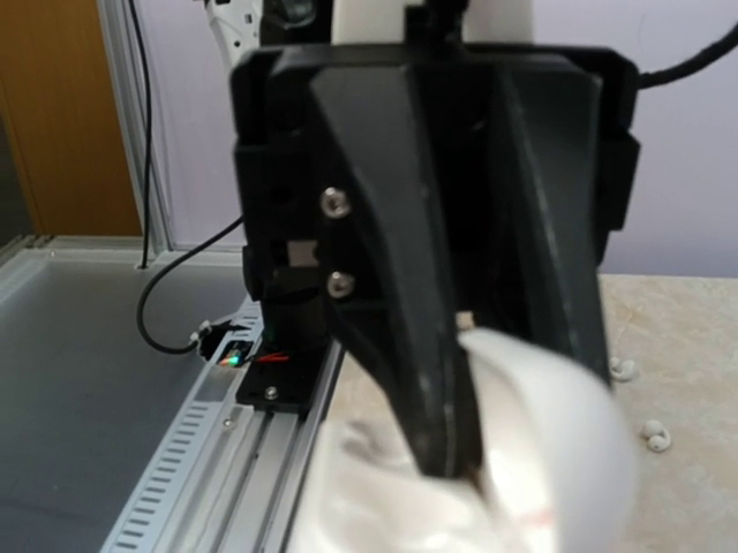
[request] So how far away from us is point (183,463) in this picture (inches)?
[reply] 18.0 inches.
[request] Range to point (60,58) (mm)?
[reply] 1290 millimetres.
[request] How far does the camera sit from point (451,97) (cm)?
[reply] 12.1 centimetres.
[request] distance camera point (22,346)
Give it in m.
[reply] 0.613 metres.
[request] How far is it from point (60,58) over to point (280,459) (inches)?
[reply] 49.8 inches.
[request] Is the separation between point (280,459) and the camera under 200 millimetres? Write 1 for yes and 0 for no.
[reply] 0
